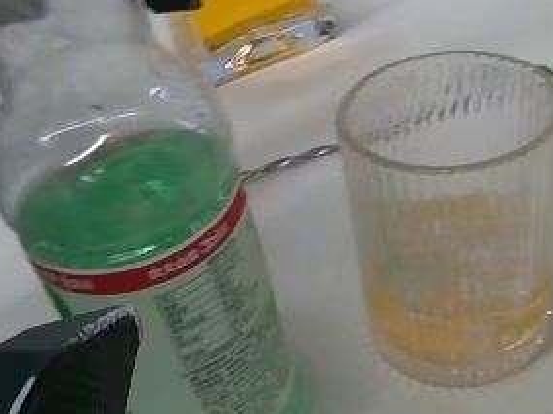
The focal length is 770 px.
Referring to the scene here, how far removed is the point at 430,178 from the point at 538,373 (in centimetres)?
9.3

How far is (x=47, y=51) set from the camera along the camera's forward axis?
16.6 cm

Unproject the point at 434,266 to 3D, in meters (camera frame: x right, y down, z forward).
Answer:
(0.047, 0.018, 0.227)

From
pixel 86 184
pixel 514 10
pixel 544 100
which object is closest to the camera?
pixel 86 184

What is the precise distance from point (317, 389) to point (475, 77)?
119 mm

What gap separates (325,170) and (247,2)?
128 millimetres

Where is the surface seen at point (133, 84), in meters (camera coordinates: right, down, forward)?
(-0.031, -0.027, 0.175)

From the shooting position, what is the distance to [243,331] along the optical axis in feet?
0.671

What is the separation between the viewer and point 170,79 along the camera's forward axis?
18.1 cm

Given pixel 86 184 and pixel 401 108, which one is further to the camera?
pixel 401 108

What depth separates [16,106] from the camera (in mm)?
174

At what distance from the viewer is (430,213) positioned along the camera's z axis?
21.5 centimetres

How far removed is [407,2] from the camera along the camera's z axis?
0.499 m

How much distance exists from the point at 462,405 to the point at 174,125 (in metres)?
0.140

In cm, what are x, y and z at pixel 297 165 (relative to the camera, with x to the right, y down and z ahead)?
(1.1, -2.0, 37.7)

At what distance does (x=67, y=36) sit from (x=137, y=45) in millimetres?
17

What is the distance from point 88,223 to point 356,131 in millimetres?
102

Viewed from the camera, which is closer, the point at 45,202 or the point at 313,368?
the point at 45,202

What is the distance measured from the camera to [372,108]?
0.249 m

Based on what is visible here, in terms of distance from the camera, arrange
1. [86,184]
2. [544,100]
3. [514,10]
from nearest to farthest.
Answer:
[86,184] < [544,100] < [514,10]

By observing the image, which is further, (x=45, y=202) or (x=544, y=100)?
(x=544, y=100)

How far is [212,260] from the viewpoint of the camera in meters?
0.188

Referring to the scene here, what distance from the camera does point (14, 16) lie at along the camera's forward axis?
0.527 ft
